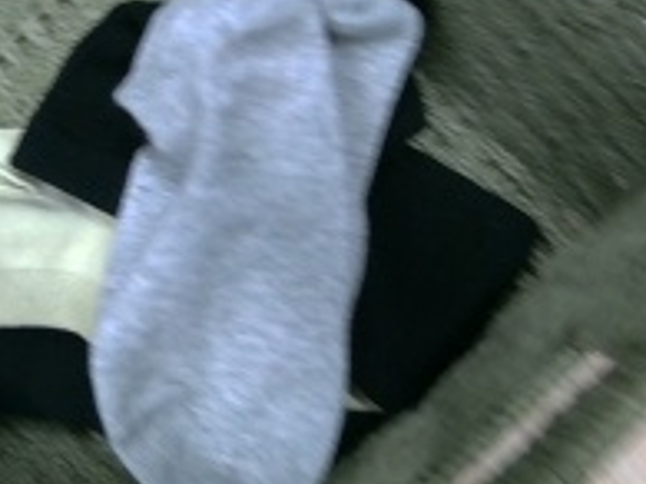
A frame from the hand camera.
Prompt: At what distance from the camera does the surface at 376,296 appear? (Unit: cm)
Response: Roughly 21.4 centimeters.

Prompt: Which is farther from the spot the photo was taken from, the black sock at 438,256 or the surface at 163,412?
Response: The black sock at 438,256.

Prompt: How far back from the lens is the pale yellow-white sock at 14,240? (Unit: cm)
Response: Roughly 21.8 centimeters.

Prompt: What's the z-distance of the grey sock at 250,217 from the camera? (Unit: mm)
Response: Roughly 197 millimeters.

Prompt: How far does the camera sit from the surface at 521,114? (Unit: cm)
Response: Roughly 25.0 centimeters.

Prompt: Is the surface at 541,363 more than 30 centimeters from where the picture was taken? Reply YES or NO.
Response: NO.

